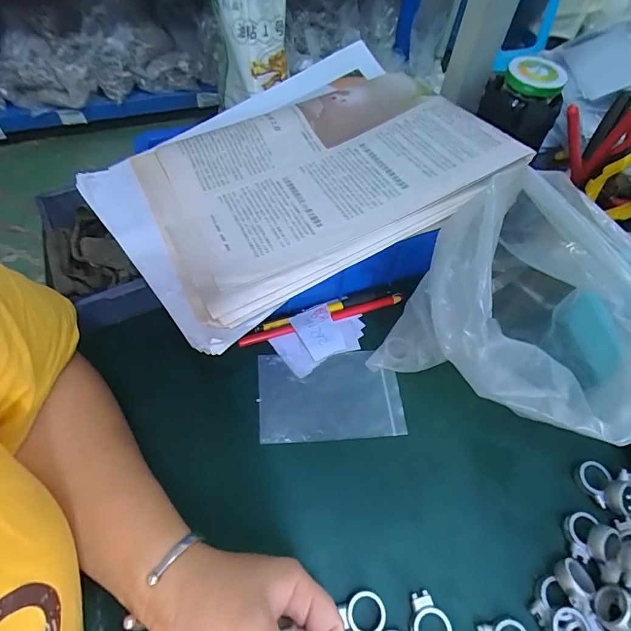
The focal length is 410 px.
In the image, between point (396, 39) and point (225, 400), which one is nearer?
point (225, 400)

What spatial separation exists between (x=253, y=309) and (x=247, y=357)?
4.15 inches

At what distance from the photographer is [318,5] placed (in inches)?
49.35

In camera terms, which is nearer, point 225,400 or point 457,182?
point 457,182

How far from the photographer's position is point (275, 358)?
37.2cm

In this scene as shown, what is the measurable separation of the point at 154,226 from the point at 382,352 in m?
0.227

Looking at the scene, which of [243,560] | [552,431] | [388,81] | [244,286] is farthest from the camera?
[388,81]

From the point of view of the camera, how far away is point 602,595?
0.915ft

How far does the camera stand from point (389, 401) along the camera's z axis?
357mm

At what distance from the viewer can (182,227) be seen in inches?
13.33

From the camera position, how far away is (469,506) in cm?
31.7

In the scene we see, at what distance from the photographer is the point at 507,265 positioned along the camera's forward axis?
1.237ft

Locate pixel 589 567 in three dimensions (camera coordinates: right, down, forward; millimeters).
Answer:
(201, 185, 298)

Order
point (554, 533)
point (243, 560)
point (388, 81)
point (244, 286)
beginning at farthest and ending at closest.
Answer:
point (388, 81), point (554, 533), point (244, 286), point (243, 560)

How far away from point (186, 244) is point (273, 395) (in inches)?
5.77

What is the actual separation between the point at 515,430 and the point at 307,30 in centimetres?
150.2

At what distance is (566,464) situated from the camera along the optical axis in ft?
1.113

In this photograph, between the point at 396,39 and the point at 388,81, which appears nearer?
the point at 388,81

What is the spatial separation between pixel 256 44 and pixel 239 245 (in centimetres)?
134.2

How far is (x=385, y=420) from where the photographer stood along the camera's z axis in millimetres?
348

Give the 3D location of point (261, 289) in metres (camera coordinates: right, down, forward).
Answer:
(-0.037, -0.018, 0.279)

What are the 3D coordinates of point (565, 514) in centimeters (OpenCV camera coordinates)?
(19.5, 15.6, 31.8)

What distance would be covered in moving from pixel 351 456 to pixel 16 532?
22.3 centimetres
